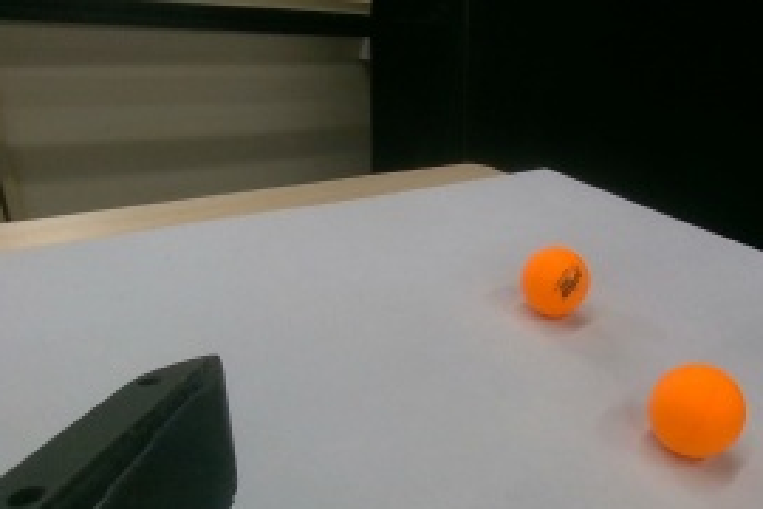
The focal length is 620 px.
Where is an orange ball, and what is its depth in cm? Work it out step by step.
Pixel: (699, 402)
Edge pixels: (648, 410), (744, 410)
Size in the image = 744 - 648 = 96 px
Physical size: about 3.8 cm
Depth = focal length * physical size / size in the image = 620 * 3.8 / 96 = 24.5 cm
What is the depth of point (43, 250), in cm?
35.7
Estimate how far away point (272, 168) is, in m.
1.661
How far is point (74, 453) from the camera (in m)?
0.059
